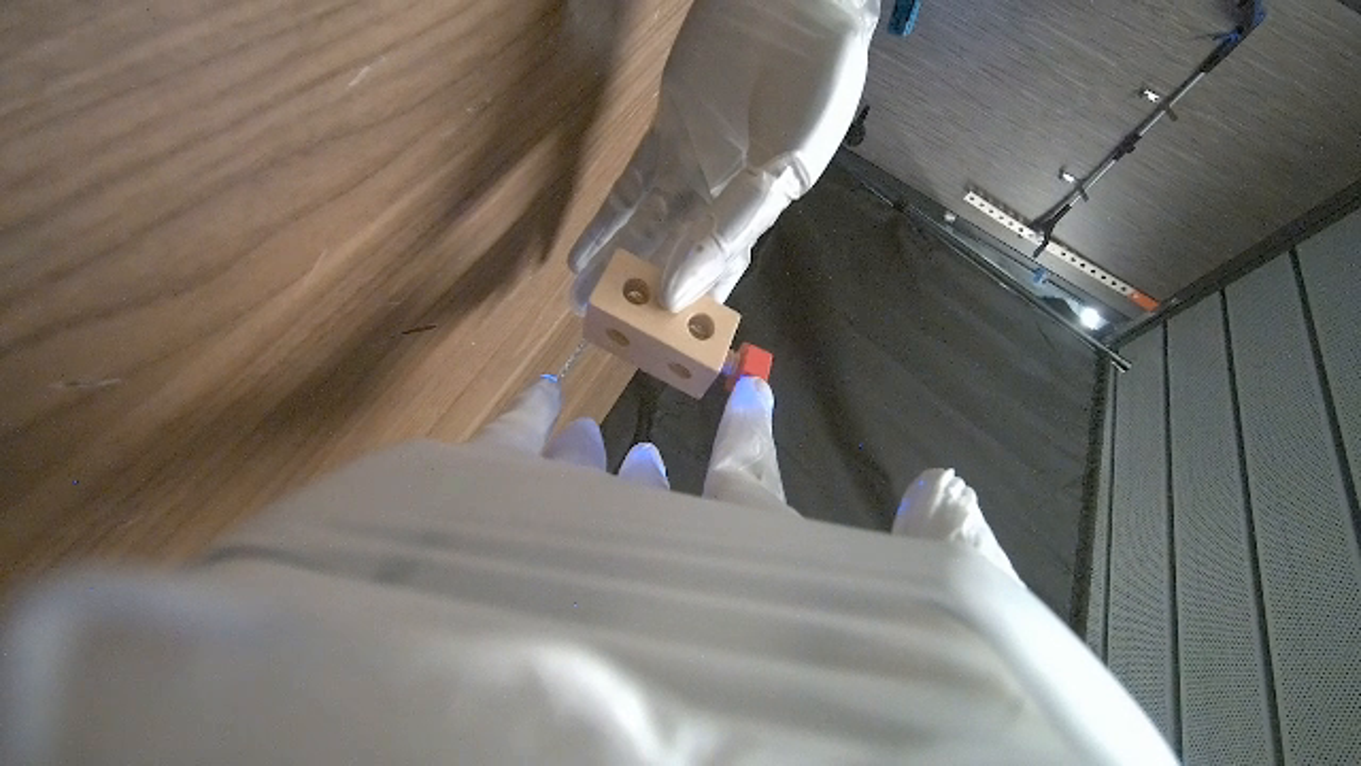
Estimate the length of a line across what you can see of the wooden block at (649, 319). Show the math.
Actual size ≈ 6.2 cm
Endpoints: (593, 289), (724, 359)
Size in the image = sqrt((724 - 593)^2 + (359 - 289)^2) = 149 px
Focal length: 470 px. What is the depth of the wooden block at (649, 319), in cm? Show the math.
Distance = focal length * actual size / size in the image = 470 * 6.2 / 149 = 19.6 cm
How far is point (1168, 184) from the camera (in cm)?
164.1
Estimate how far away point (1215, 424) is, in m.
1.510
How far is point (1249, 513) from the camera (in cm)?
130.6
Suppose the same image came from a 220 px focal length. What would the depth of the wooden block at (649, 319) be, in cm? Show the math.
Distance = focal length * actual size / size in the image = 220 * 6.2 / 149 = 9.2 cm
